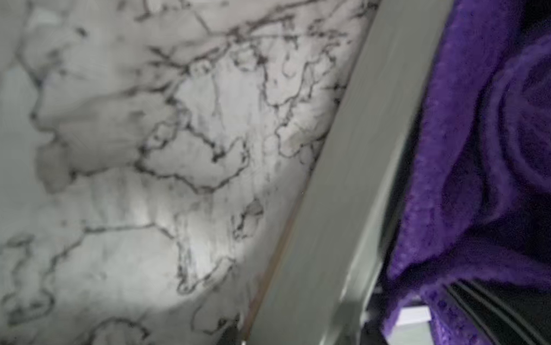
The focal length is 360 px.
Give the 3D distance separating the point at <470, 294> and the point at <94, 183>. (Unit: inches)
3.8 in.

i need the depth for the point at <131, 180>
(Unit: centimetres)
6.5 cm.

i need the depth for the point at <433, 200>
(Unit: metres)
0.086 m.

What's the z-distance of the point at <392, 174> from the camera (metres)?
0.080 m.

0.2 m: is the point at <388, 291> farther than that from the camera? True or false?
False.

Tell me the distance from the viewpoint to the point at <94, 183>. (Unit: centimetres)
6.2 cm.

